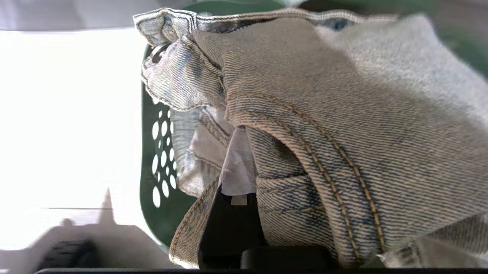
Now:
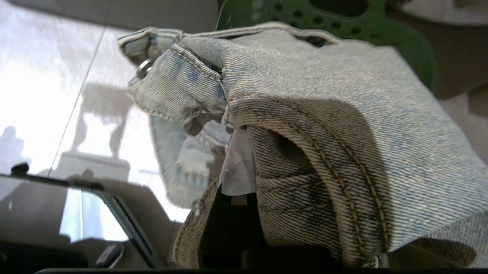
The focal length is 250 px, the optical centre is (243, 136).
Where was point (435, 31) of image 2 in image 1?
out of view
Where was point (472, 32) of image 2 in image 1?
out of view
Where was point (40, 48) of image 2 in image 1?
out of view
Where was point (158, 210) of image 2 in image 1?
[153, 246]
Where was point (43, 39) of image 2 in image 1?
out of view
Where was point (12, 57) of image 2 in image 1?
out of view
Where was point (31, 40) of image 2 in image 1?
out of view
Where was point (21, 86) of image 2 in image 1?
out of view
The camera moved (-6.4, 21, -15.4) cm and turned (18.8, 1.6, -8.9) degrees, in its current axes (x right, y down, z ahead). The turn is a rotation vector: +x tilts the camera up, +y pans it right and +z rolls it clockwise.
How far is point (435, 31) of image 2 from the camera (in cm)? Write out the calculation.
In image 1: out of view, so can't triangulate
Depth ≈ 48.5 cm
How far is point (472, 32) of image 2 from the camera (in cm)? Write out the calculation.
In image 1: out of view, so can't triangulate
Depth ≈ 47.6 cm
